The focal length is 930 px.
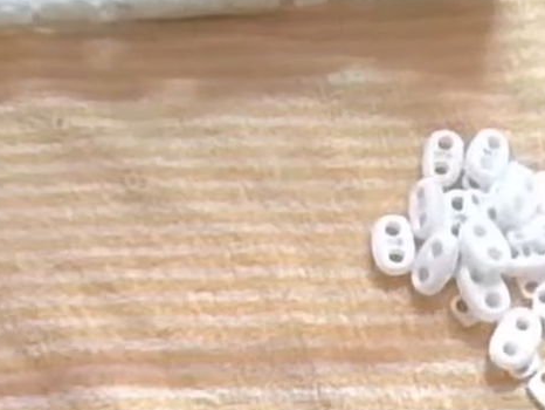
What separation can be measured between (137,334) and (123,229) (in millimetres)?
41

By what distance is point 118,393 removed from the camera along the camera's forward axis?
1.056 feet

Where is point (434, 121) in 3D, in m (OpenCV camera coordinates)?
(0.061, -0.031, 0.347)

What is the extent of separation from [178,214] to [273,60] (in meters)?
0.070

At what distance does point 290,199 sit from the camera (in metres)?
0.346

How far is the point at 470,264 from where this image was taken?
316 mm

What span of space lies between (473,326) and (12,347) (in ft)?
0.525

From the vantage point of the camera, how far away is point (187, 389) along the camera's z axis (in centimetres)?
32.1

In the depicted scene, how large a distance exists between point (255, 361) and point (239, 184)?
0.067m

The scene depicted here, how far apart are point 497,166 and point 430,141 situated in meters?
0.027

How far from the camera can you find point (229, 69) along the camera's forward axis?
0.366 meters

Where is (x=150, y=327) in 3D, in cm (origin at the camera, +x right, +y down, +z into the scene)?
(-4.2, 4.3, 33.1)

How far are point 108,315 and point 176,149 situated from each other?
68 millimetres

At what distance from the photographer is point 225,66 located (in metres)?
0.366

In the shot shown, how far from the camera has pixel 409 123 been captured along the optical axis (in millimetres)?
349

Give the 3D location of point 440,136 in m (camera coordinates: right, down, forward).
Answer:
(0.062, -0.025, 0.342)

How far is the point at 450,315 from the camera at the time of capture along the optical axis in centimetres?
32.1

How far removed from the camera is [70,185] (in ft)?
1.173
